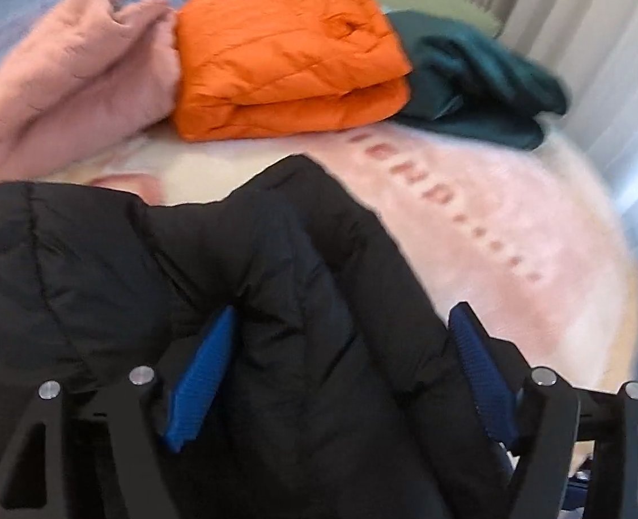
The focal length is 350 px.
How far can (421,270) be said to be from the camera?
0.826 ft

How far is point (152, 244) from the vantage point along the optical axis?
112 mm

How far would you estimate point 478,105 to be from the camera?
0.35 meters

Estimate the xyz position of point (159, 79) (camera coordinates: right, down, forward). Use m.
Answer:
(-0.136, -0.144, 0.240)

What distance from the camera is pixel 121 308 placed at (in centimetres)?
9.7

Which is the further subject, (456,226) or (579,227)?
(579,227)

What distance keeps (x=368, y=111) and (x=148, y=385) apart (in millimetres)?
307

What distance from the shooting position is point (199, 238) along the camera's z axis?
11.2 cm

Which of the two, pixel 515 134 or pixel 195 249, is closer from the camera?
pixel 195 249

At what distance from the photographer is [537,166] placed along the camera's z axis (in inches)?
14.46

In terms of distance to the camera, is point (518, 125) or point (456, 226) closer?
point (456, 226)

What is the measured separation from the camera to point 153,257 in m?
0.11

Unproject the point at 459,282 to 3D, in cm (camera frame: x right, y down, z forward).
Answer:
(10.5, 1.9, 25.0)

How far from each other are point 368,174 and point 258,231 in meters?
0.21

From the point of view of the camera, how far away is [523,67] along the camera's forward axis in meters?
0.32

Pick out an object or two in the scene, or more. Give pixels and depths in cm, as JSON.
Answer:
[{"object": "black puffer jacket", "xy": [115, 285], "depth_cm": 9.9}, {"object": "pink garment", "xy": [81, 81], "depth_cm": 21.1}, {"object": "pink blanket", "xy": [485, 224], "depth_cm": 27.7}, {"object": "folded orange jacket", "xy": [281, 59], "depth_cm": 25.7}]

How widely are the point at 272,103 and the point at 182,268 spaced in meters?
0.22

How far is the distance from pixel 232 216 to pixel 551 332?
10.36 inches
